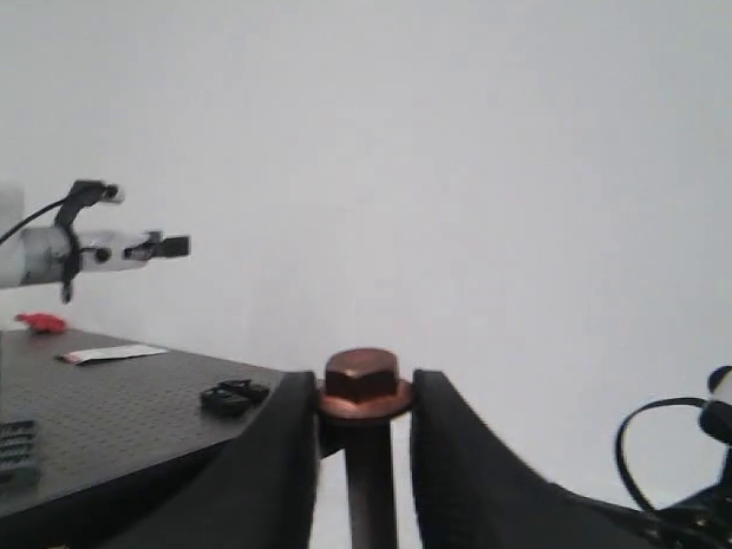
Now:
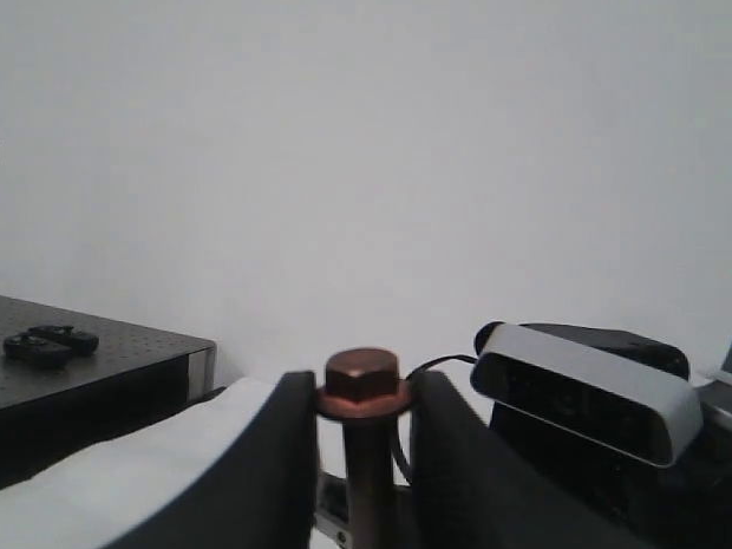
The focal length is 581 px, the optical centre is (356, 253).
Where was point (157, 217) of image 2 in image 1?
[312, 284]
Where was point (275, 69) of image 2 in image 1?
[396, 150]
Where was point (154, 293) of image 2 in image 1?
[313, 349]
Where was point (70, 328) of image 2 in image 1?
[249, 381]
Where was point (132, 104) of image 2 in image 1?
[287, 193]
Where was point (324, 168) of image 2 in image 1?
[444, 231]
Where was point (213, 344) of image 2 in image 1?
hidden
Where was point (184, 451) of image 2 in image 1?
[335, 487]
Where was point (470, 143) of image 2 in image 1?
[577, 196]
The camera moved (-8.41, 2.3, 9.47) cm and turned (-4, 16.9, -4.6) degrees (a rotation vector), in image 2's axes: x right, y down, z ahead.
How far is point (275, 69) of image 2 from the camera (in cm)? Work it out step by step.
Same point in image 1: (396, 150)
Lens distortion: small
With the camera's turn undone = (396, 150) rotated by (4, -16.9, 4.6) degrees = (232, 101)
Disparity in x = 232 - 275 = -43 px
Pixels from centre = 232 - 356 = -124 px
Depth = (focal length * move right - pixels from centre * move ahead) / disparity = (581 * (-8.41) - (-124) * 9.47) / (-43) = (-4886.21 - (-1174.28)) / (-43) = -3711.93 / (-43) = 86.3 cm
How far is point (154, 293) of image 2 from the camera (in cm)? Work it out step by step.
Same point in image 1: (313, 349)
Lens distortion: small
With the camera's turn undone = (313, 349) rotated by (4, -16.9, 4.6) degrees = (126, 302)
Disparity in x = 126 - 154 = -28 px
Pixels from centre = 126 - 356 = -230 px
Depth = (focal length * move right - pixels from centre * move ahead) / disparity = (581 * (-8.41) - (-230) * 9.47) / (-28) = (-4886.21 - (-2178.1)) / (-28) = -2708.11 / (-28) = 96.7 cm
